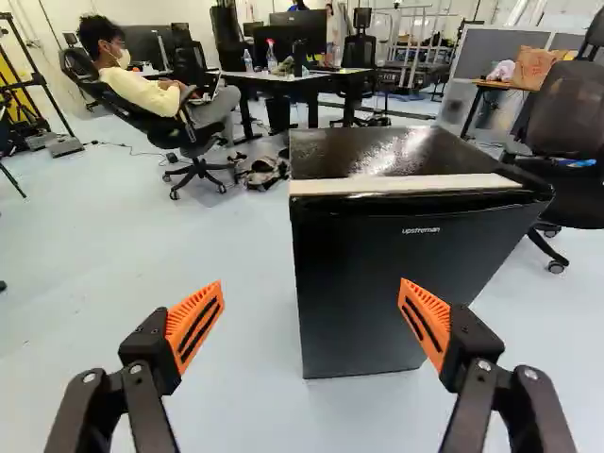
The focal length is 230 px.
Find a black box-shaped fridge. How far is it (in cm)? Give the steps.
Location: (377, 274)
Opposite edges: (294, 255), (521, 238)
Size in pixels = √((521 − 294)² + (255 − 238)²) = 228 px
Physical size ≈ 45.7 cm
Depth = focal length × physical size ÷ size in pixels = 230 × 45.7 ÷ 228 = 46.1 cm
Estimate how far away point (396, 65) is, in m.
4.935
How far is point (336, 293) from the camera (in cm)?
51.4
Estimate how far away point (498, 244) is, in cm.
45.6
